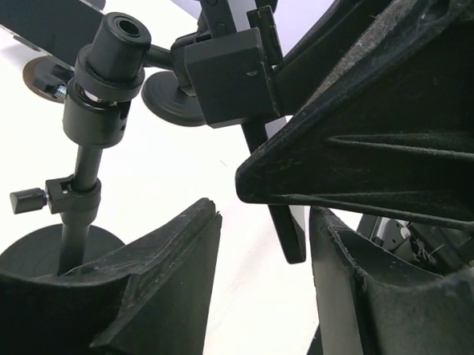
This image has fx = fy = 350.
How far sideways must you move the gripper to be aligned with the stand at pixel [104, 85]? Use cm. Left by 6.3 centimeters
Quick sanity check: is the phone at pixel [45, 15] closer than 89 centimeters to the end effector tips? Yes
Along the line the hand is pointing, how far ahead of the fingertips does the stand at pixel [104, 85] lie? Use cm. Approx. 2.9 centimeters
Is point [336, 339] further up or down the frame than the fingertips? Down
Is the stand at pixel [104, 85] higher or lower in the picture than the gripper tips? Higher
